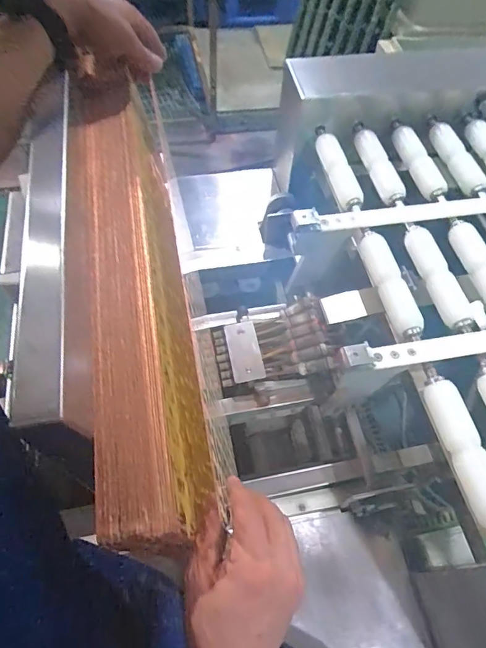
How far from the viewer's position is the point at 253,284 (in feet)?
3.13

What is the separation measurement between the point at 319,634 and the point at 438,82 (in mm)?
1146

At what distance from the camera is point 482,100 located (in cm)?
89.2

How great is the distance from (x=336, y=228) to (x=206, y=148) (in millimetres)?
1686

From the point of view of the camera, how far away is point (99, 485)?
0.30 metres

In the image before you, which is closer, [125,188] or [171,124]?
[125,188]

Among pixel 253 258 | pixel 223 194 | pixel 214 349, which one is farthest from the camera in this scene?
pixel 223 194

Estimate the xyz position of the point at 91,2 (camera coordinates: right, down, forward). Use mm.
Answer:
(-166, -353, 479)

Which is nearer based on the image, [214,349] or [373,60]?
[214,349]

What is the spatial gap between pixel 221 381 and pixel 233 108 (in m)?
1.87

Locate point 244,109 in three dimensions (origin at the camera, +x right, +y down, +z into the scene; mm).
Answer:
(8, -1083, 2211)

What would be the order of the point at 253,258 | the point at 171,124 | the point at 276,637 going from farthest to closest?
the point at 171,124 → the point at 253,258 → the point at 276,637

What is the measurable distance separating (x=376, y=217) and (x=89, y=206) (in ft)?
1.64

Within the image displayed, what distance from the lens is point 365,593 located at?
2.075ft

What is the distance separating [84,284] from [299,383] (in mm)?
481

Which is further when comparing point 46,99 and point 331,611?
point 331,611

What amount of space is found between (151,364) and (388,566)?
52.3cm

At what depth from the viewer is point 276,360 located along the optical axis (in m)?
0.79

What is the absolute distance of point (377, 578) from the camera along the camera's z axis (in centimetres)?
64.1

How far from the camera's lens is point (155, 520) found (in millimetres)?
297

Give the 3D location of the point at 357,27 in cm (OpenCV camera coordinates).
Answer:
(53.2, -138.2, 203.8)

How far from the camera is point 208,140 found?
2.24 meters

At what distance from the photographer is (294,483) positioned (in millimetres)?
703
